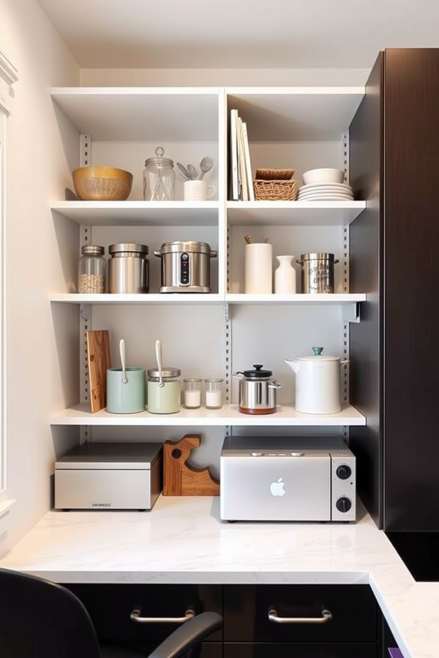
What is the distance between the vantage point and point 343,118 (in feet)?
5.65

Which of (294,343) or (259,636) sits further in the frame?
(294,343)

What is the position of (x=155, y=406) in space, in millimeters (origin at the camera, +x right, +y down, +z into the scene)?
(-223, 272, 1678)

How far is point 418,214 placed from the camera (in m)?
1.39

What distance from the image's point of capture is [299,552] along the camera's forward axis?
133 centimetres

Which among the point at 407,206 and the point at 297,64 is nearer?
the point at 407,206

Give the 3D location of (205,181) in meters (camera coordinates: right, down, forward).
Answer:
(-0.05, -0.54, 1.74)

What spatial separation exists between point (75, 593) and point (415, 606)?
857mm

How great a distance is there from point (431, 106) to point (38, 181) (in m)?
1.20

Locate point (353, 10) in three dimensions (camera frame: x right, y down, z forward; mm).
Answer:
(427, -1017, 1526)

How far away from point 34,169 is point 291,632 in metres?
1.51

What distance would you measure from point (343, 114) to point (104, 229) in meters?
0.99

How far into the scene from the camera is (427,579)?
117 cm

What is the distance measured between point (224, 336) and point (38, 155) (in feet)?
2.98

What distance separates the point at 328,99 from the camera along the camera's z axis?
62.3 inches

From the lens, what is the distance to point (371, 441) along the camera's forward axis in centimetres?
151

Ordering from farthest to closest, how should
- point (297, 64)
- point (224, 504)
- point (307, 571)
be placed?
point (297, 64)
point (224, 504)
point (307, 571)

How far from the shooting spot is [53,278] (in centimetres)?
163

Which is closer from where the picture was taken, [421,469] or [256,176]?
[421,469]

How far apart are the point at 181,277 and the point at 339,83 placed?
103 cm

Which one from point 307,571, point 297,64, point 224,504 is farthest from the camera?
point 297,64

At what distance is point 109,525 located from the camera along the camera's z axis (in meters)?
1.50

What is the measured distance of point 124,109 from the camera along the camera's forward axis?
5.43 ft
